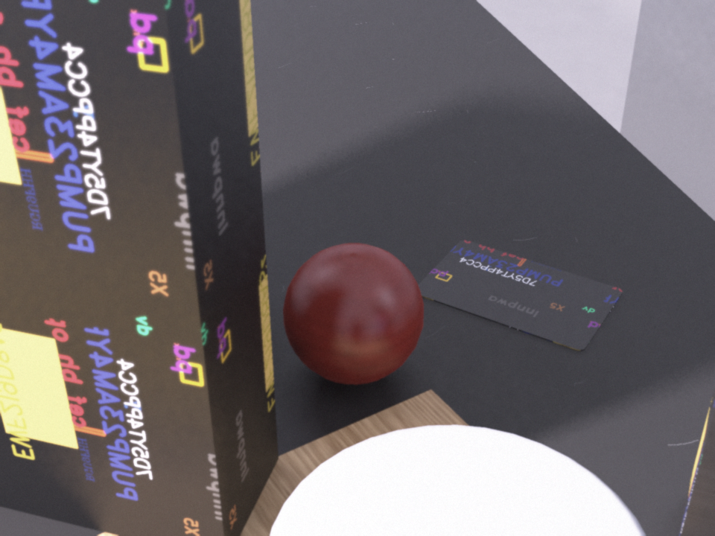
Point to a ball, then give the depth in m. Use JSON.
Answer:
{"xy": [353, 313], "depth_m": 0.400}

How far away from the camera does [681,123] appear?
1.826 meters

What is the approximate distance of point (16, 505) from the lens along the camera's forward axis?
37.6 centimetres

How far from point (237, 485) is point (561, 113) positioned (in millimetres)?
379

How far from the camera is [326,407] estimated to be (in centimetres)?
42.5

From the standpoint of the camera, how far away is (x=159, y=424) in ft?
1.078

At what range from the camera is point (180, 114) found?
0.262 m

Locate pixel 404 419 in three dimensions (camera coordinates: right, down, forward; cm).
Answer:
(1.9, 6.2, 41.9)

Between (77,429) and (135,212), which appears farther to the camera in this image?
(77,429)

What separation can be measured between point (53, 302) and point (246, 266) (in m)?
0.060

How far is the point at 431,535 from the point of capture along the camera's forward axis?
190mm

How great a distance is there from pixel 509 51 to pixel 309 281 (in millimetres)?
377

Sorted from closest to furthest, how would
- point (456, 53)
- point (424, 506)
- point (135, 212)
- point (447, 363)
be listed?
point (424, 506) < point (135, 212) < point (447, 363) < point (456, 53)

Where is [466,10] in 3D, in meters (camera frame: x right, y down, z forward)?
(0.084, -0.198, 0.794)

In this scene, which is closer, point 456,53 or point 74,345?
point 74,345

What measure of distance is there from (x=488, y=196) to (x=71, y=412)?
11.58 inches

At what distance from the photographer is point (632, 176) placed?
0.583 meters

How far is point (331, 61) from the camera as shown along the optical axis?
71.5cm
